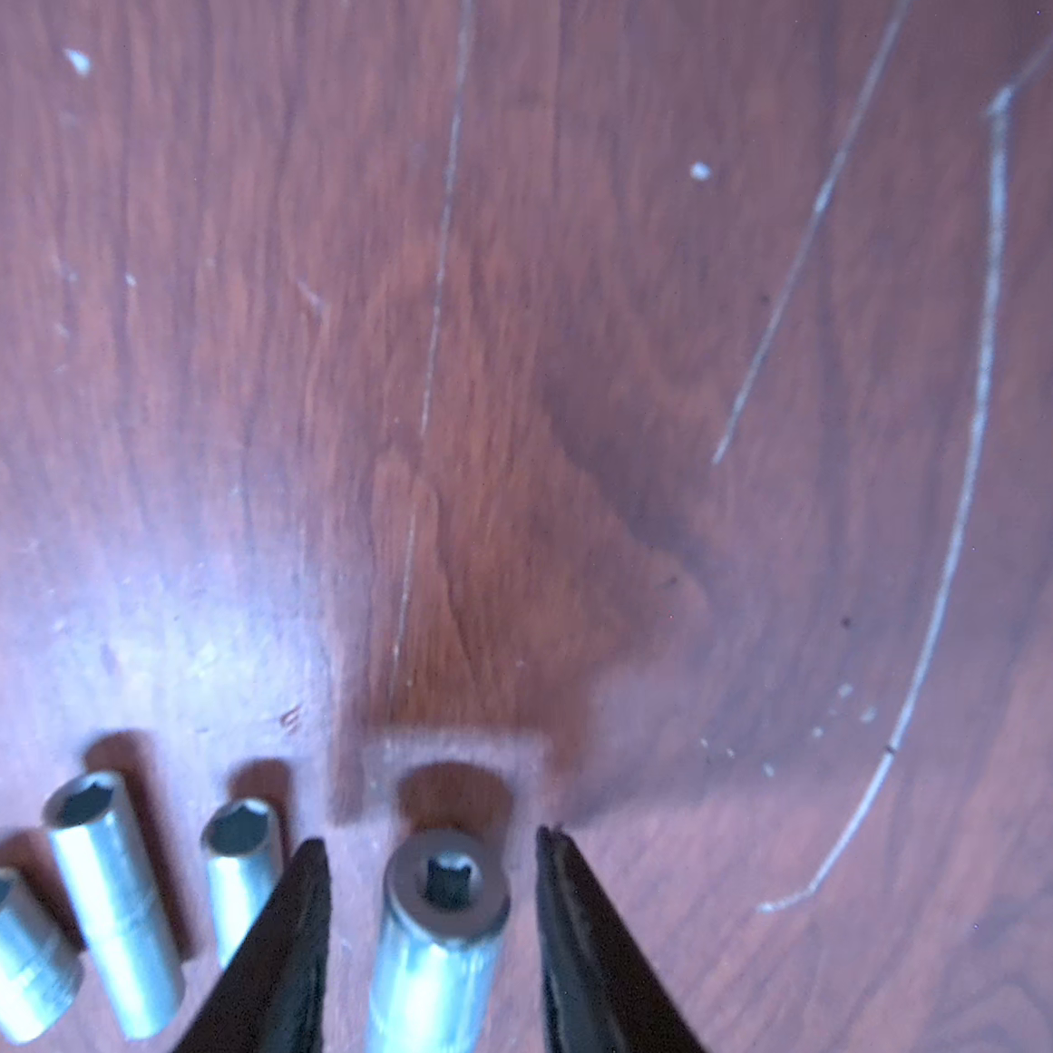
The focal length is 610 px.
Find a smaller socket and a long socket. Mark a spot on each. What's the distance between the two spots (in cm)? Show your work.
Smaller socket: at (2, 948), depth: about 10.0 cm
Long socket: at (86, 815), depth: about 9.2 cm
Gap across the image: about 3.0 cm
Depth gap = 10.0 - 9.2 = 0.8 cm
Total distance = sqrt(gap across the image^2 + depth gap^2) = sqrt(3.0^2 + 0.8^2) = 3.1 cm
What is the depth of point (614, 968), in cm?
6.8
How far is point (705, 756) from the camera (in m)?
0.094
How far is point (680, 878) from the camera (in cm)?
10.4
